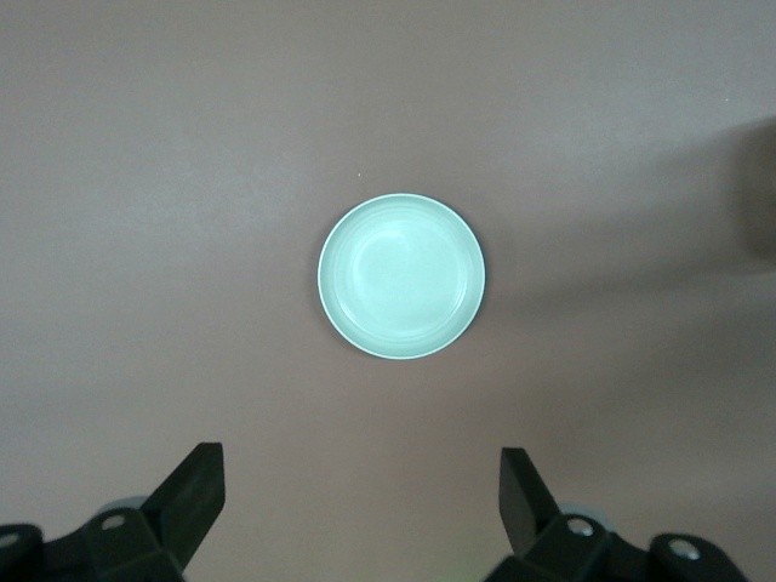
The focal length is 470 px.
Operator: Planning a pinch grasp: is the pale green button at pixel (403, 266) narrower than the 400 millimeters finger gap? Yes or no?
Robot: Yes.
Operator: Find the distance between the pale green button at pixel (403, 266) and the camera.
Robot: Around 21.4 inches.
